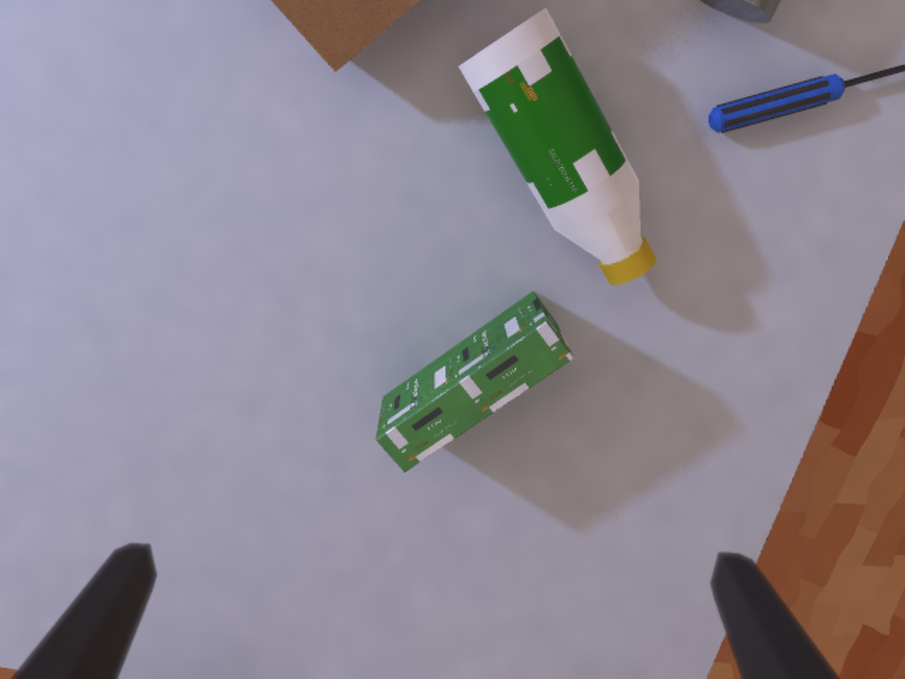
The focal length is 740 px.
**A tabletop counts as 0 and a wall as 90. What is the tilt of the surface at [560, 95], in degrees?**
20

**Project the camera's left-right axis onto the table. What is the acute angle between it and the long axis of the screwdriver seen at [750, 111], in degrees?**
15

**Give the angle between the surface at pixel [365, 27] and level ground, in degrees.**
40

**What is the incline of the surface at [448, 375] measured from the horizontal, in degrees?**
90

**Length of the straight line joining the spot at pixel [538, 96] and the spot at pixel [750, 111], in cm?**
13

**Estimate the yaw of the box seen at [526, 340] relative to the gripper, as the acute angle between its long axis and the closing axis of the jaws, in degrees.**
38

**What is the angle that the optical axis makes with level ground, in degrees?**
71

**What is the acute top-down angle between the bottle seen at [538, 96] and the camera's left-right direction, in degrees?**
58

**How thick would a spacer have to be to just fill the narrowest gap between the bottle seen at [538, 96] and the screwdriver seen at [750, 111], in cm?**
5

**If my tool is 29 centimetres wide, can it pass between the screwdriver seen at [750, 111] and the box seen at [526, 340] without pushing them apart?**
No.

